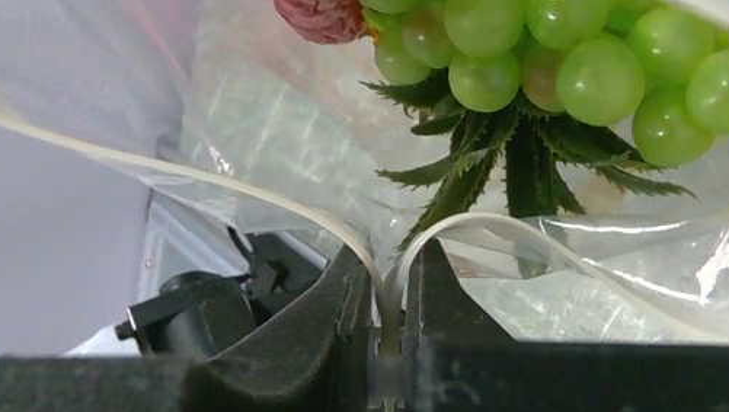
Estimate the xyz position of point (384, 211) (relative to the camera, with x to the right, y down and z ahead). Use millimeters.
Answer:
(15, 4, 452)

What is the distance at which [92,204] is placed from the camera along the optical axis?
0.657m

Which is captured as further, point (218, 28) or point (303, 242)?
point (218, 28)

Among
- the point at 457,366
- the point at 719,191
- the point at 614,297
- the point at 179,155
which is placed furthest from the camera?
the point at 179,155

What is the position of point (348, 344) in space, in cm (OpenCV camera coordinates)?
(-0.2, 1.8, 8.6)

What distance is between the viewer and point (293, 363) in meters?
0.076

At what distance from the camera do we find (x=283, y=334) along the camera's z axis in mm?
89

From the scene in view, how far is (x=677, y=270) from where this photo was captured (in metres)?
0.306

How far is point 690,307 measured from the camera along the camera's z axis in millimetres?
300

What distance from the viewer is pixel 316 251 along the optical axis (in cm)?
51.6

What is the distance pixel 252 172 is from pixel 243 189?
0.020 metres

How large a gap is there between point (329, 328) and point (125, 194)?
63.7 centimetres

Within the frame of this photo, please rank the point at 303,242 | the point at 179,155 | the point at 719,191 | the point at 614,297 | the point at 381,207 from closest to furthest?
the point at 719,191 < the point at 614,297 < the point at 381,207 < the point at 303,242 < the point at 179,155

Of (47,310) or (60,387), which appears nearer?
(60,387)

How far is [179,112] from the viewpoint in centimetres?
64.2

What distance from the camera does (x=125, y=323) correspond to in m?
0.386

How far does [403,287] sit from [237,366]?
45 millimetres

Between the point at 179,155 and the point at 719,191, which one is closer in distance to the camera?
the point at 719,191

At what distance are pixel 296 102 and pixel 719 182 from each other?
32.7 centimetres

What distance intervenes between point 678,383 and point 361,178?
43.6cm

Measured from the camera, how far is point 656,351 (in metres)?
0.033

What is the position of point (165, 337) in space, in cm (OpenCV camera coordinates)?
(-11.6, 7.6, 38.8)
